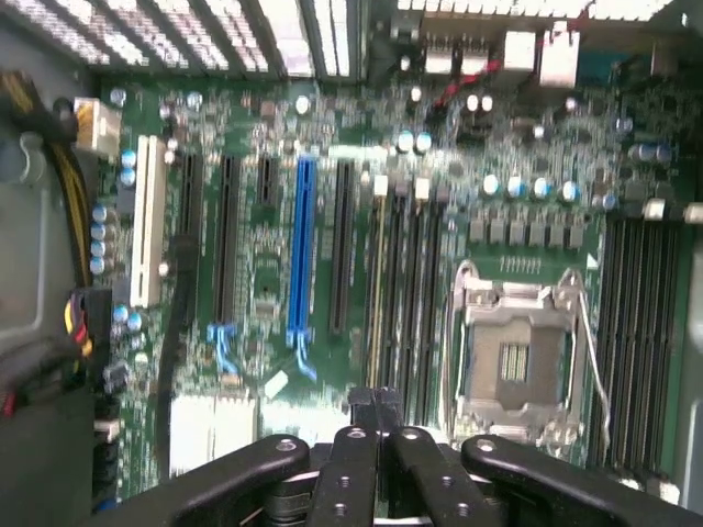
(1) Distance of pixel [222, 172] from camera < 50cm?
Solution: Yes
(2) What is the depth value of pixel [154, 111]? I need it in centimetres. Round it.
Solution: 23cm
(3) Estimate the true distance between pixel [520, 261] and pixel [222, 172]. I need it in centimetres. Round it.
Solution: 16cm
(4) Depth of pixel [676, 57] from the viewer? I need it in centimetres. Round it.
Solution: 21cm
